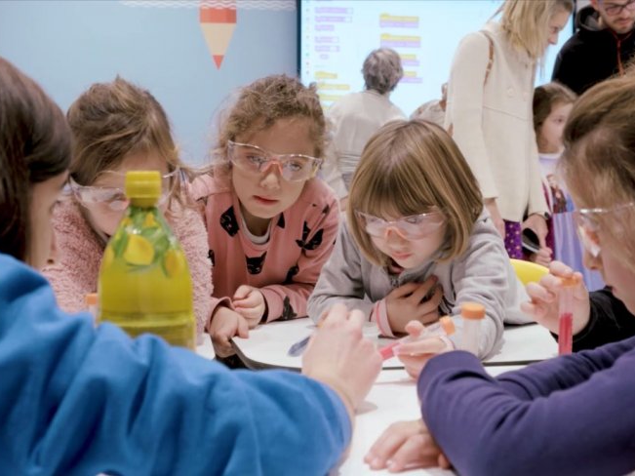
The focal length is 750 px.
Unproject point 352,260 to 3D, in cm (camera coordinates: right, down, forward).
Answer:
(7, 5, 157)

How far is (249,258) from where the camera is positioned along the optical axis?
1.82 m

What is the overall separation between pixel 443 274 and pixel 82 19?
3392 mm

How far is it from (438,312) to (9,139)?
99 centimetres

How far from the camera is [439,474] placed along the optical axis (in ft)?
2.50

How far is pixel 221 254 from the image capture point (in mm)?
1828

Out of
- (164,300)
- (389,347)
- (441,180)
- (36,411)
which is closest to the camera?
(36,411)

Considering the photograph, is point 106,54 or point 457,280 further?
point 106,54

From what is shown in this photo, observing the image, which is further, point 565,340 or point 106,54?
point 106,54

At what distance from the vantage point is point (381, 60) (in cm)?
373

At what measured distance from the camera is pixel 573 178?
2.68 feet

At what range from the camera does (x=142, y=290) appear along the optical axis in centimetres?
73

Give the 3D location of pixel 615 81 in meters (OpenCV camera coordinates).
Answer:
(0.31, -0.17, 0.79)

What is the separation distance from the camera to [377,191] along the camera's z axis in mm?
1377

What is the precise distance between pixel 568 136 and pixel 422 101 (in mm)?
3778

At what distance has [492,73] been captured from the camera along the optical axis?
8.48 feet

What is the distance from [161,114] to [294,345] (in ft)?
1.77

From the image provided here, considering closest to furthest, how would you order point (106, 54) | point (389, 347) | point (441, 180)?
point (389, 347)
point (441, 180)
point (106, 54)

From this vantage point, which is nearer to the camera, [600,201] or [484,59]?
[600,201]

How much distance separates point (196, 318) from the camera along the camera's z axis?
143cm

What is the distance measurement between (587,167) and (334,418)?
0.37 metres

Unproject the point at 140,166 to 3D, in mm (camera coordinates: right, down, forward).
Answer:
(-329, -134, 1390)

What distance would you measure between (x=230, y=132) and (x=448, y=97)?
1179mm
